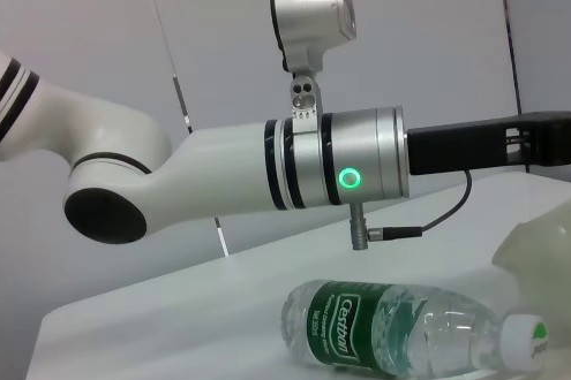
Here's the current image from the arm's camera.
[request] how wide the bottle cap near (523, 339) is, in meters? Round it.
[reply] It's about 0.03 m across.
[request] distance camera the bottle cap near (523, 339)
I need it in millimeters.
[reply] Estimated at 397 mm.
